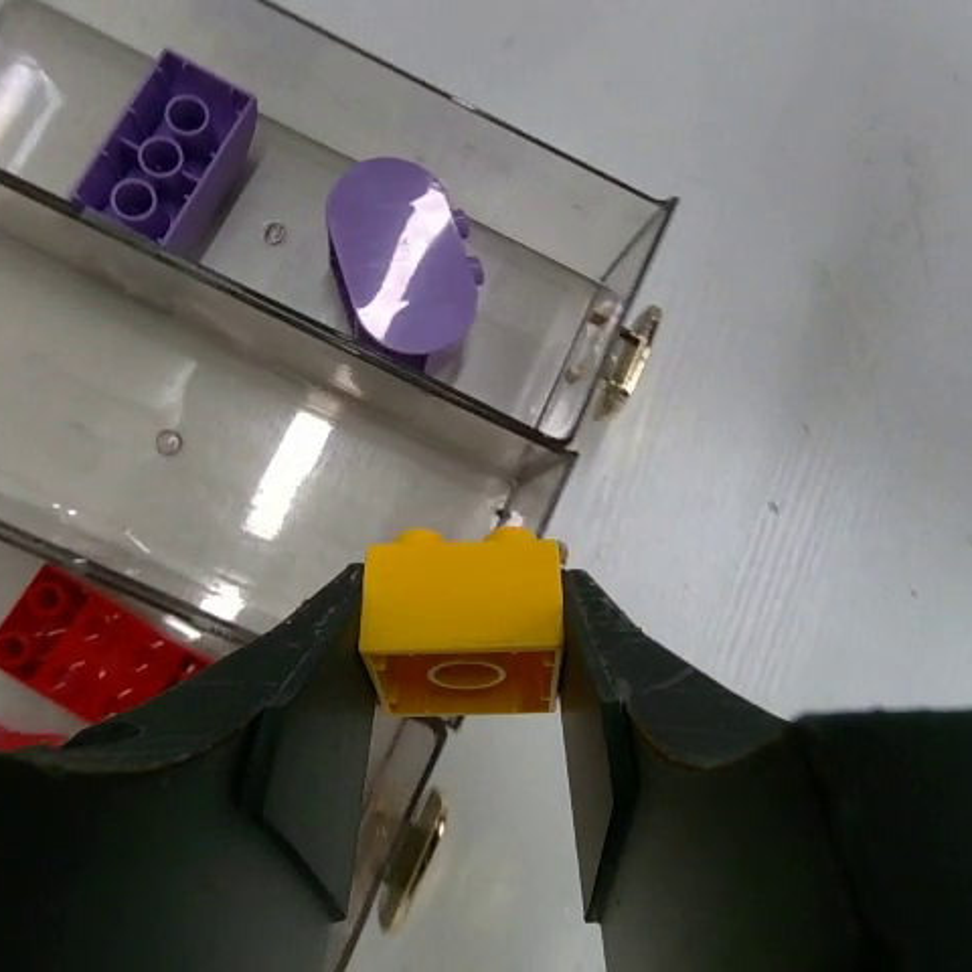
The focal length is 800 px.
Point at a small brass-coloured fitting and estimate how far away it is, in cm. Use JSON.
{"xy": [628, 355], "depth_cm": 24.1}
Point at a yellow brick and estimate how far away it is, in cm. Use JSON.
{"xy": [462, 618], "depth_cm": 12.0}
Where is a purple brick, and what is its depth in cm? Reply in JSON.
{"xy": [167, 146], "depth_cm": 24.4}
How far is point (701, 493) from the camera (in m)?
0.28
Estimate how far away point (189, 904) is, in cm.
6.2
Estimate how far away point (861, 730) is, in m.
0.03
